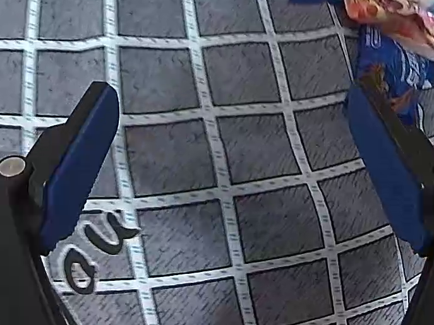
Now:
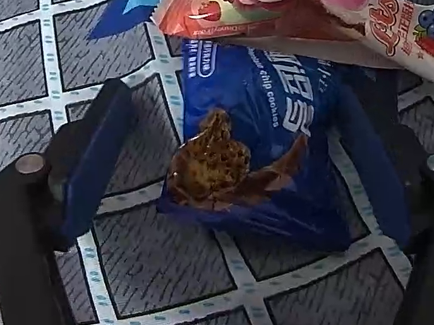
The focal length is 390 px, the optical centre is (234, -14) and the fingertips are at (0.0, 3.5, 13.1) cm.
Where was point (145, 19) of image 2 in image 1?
[326, 1]
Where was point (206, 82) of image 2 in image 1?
[375, 50]
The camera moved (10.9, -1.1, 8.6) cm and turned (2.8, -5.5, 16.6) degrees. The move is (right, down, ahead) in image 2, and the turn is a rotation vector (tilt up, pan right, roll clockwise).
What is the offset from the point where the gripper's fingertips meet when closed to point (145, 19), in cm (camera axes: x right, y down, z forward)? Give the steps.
In image 1: (326, 1)
Lens distortion: small
With the camera's turn undone = (326, 1) rotated by (-2.8, 5.5, -16.6) degrees = (369, -13)
Shift in x = 369 - 145 = 224 px
Pixels from centre = 369 - 234 = 135 px
Depth = (focal length * move right - pixels from centre * move ahead) / shift = (390 * 10.9 - 135 * 8.6) / 224 = (4251 - 1161) / 224 = 3090 / 224 = 13.8 cm
Right of the camera = (x - centre x) * depth / focal length = (145 - 234) * 13.8 / 390 = -3.1 cm
Down from the camera = (y - centre y) * depth / focal length = (19 - (-14)) * 13.8 / 390 = 1.2 cm
Offset = (right, down, depth) - fingertips = (-3.1, 1.2, 13.8) - (0.0, 3.5, 13.1) = (-3.1, -2.3, 0.7) cm
Is that point where the fingertips would close? no
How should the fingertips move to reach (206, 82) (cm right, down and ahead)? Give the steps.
In image 1: (375, 50)
Lens distortion: large, but it has little effect on this depth
With the camera's turn undone = (375, 50) rotated by (-2.8, 5.5, -16.6) degrees = (436, 22)
Shift in x = 436 - 206 = 230 px
Pixels from centre = 436 - 234 = 202 px
Depth = (focal length * move right - pixels from centre * move ahead) / shift = (390 * 10.9 - 202 * 8.6) / 230 = (4251 - 1737.2) / 230 = 2513.8 / 230 = 10.9 cm
Right of the camera = (x - centre x) * depth / focal length = (206 - 234) * 10.9 / 390 = -0.8 cm
Down from the camera = (y - centre y) * depth / focal length = (82 - (-14)) * 10.9 / 390 = 2.7 cm
Offset = (right, down, depth) - fingertips = (-0.8, 2.7, 10.9) - (0.0, 3.5, 13.1) = (-0.8, -0.8, -2.2) cm
Is that point where the fingertips would close? maybe
